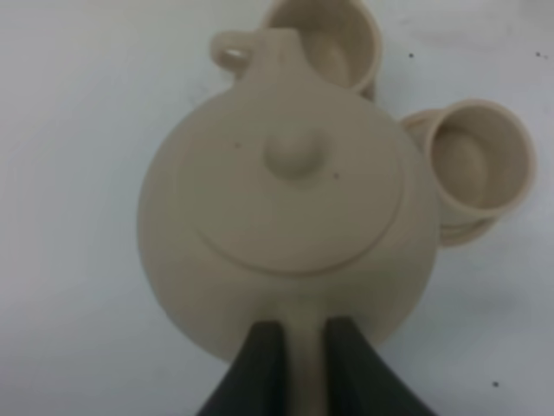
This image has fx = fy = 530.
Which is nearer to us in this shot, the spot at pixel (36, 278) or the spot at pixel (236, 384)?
For the spot at pixel (36, 278) versus the spot at pixel (236, 384), closer to the camera is the spot at pixel (236, 384).
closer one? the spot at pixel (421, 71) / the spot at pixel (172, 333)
Weighing the spot at pixel (421, 71) against the spot at pixel (172, 333) for camera distance, the nearer is the spot at pixel (172, 333).
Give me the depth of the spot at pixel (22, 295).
The z-distance from the camera to the spot at pixel (22, 295) is 23.9 centimetres.
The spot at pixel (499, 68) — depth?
By my estimate, the spot at pixel (499, 68) is 31.4 centimetres from the camera.
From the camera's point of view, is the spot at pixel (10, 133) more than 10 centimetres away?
yes
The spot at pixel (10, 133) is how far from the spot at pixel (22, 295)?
In the real scene, the spot at pixel (22, 295) and the spot at pixel (10, 133) are separated by 7.6 centimetres, point to point.
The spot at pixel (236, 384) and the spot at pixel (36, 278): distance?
The distance from the spot at pixel (236, 384) to the spot at pixel (36, 278) is 18.4 centimetres.
